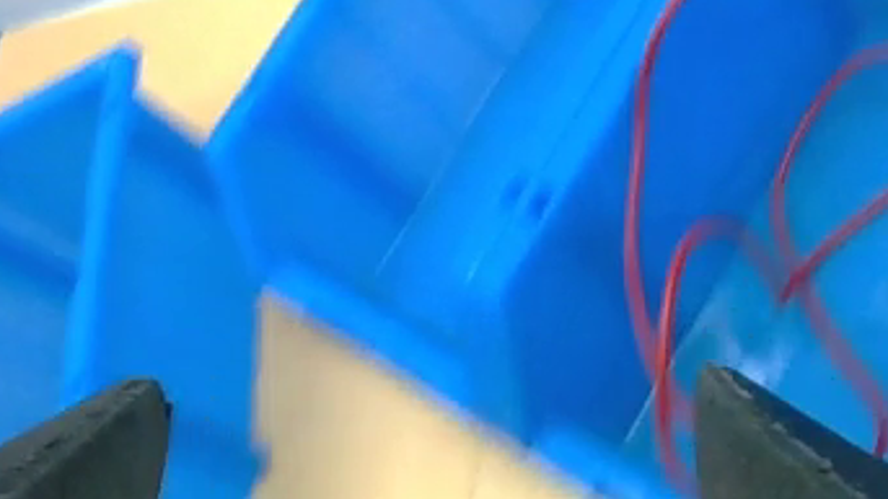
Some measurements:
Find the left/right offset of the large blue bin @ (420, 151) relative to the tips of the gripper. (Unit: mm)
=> It comes to 13 mm left.
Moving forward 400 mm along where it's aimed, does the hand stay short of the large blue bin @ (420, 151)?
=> no
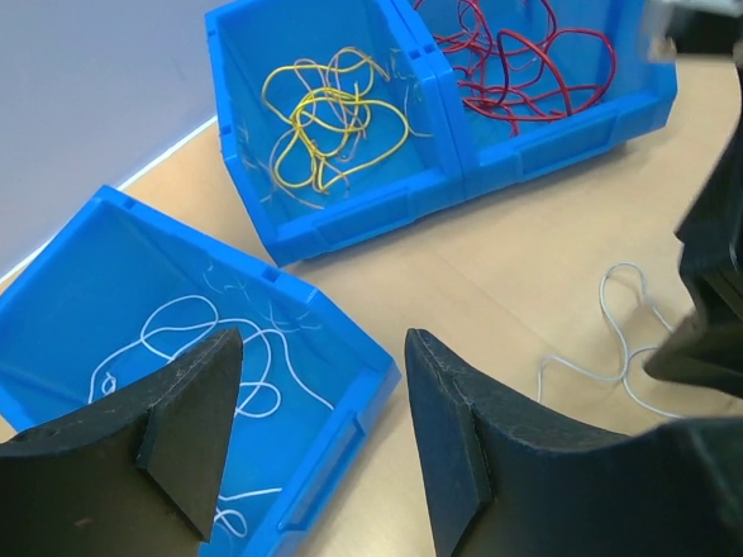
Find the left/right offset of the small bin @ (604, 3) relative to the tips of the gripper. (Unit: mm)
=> It comes to 196 mm right.
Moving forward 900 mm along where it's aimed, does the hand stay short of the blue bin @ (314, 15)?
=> no
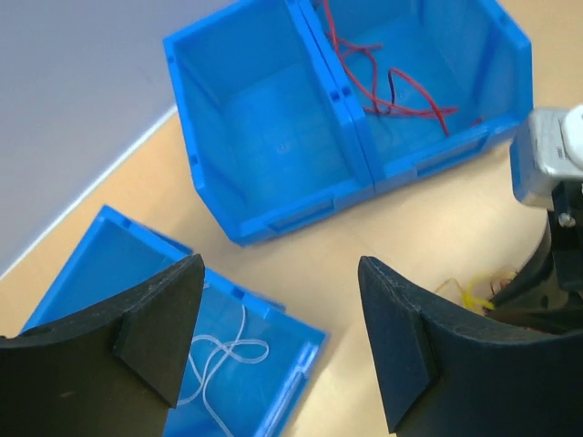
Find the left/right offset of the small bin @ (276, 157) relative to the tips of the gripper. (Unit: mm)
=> It comes to 15 mm left.
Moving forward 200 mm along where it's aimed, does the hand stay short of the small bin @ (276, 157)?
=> yes
